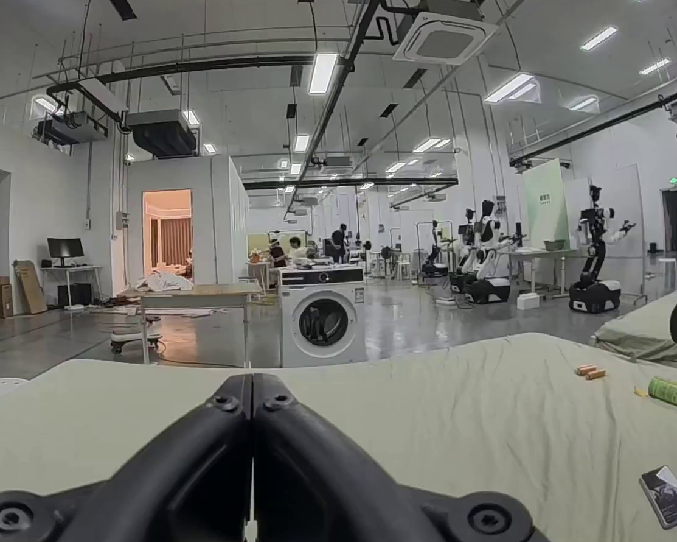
the spot at pixel (484,190) camera range - 7.32 m
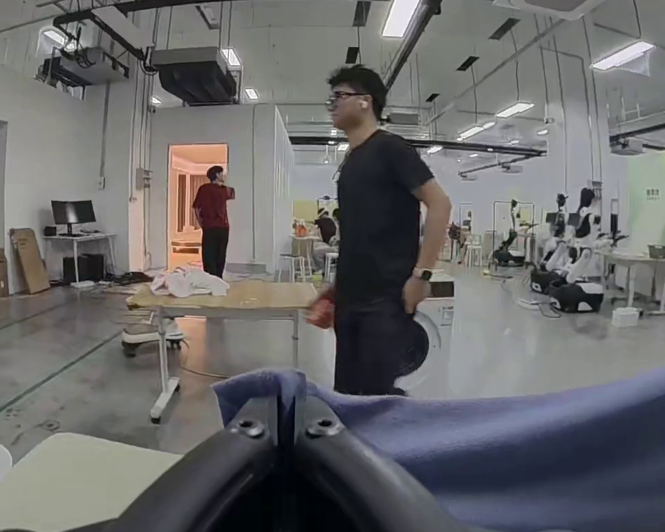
the spot at pixel (73,263) camera range - 5.01 m
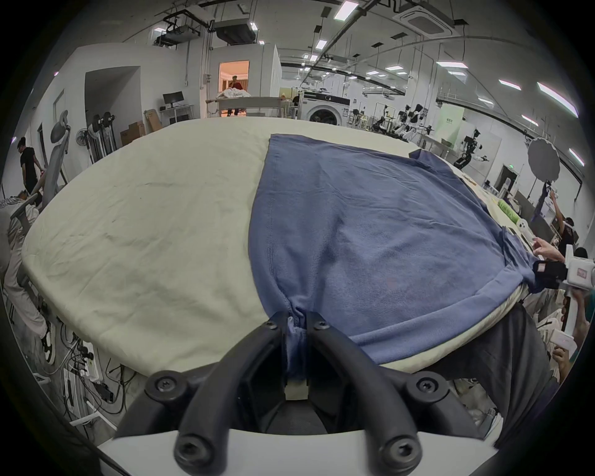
the spot at pixel (306,150) camera range - 0.35 m
